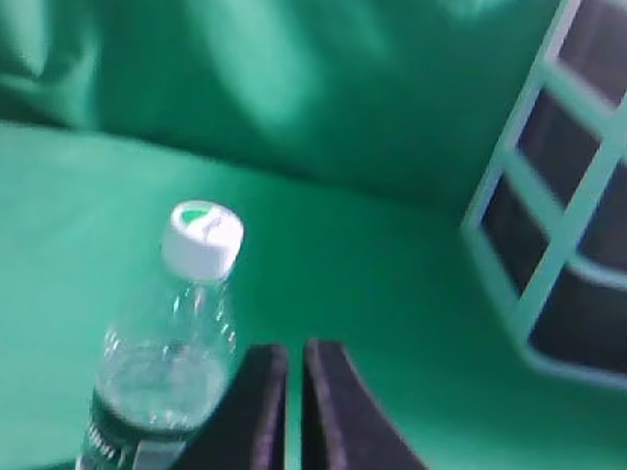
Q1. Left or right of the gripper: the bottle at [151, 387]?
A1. Should be left.

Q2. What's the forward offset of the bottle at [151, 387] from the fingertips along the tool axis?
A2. Close to 17.9 cm.

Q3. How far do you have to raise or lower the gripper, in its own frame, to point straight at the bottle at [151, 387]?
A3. Go 12.3 cm down.

